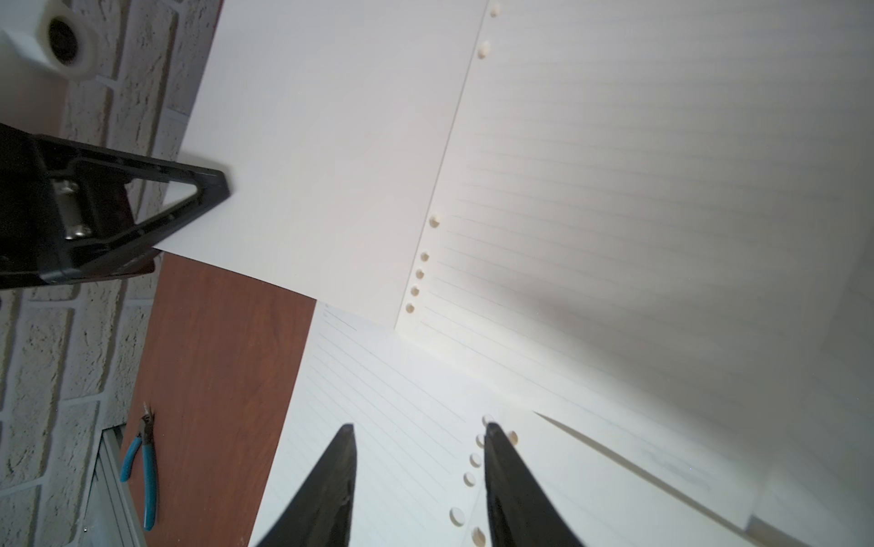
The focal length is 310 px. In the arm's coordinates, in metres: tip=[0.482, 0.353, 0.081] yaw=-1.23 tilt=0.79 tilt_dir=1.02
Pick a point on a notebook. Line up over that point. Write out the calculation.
Notebook: at (417, 409)
Going straight down, the gripper lands at: (497, 400)
Error right in the picture ≈ -0.047 m
Error up in the picture ≈ -0.011 m
Picture right, in the arm's axes = (cos(yaw), sin(yaw)) = (cos(-1.23), sin(-1.23)) = (0.334, -0.942)
Picture up, in the arm's axes = (-sin(yaw), cos(yaw)) = (0.942, 0.334)
Move = error right × picture right + error up × picture up = -0.047 × (0.334, -0.942) + (-0.011) × (0.942, 0.334) = (-0.026, 0.041) m
New position = tip + move = (0.482, 0.353) + (-0.026, 0.041) = (0.456, 0.394) m
Distance to move = √((-0.026)² + 0.041²) = 0.049 m
Lined up to begin with (within 0.02 m)? 0.049 ≥ 0.02, so no
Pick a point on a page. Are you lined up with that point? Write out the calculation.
Page: at (647, 223)
Going straight down, the gripper lands at: (497, 400)
Error right in the picture ≈ 0.062 m
Error up in the picture ≈ 0.071 m
Picture right, in the arm's axes = (cos(yaw), sin(yaw)) = (cos(-1.23), sin(-1.23)) = (0.334, -0.942)
Picture up, in the arm's axes = (-sin(yaw), cos(yaw)) = (0.942, 0.334)
Move = error right × picture right + error up × picture up = 0.062 × (0.334, -0.942) + 0.071 × (0.942, 0.334) = (0.088, -0.035) m
New position = tip + move = (0.482, 0.353) + (0.088, -0.035) = (0.570, 0.318) m
Distance to move = √(0.088² + (-0.035)²) = 0.095 m
Lined up (within 0.02 m)? 0.095 ≥ 0.02, so no
